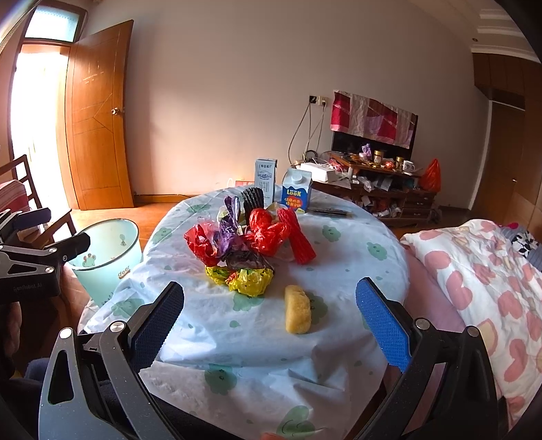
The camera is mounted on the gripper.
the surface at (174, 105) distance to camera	155.2 centimetres.
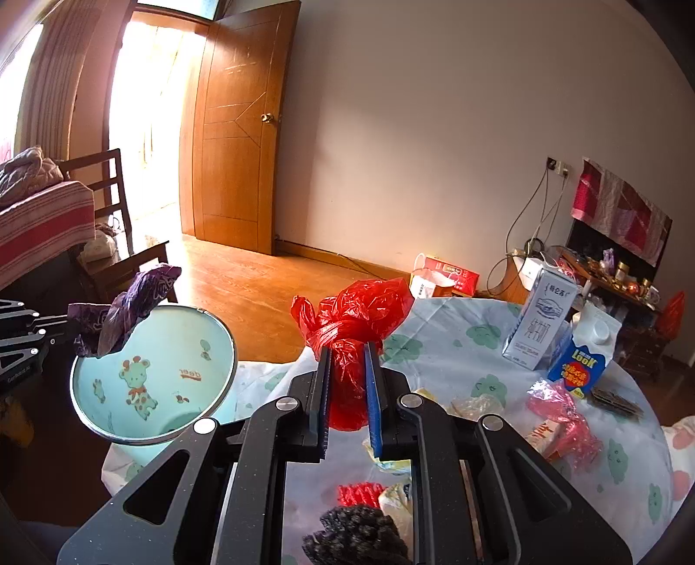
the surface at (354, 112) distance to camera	141.2 centimetres.
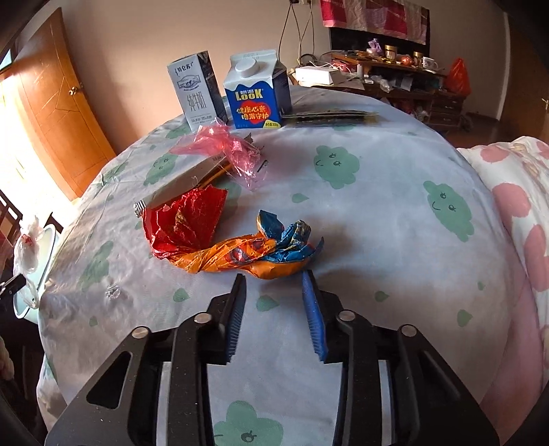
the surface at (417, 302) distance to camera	10.2 centimetres.
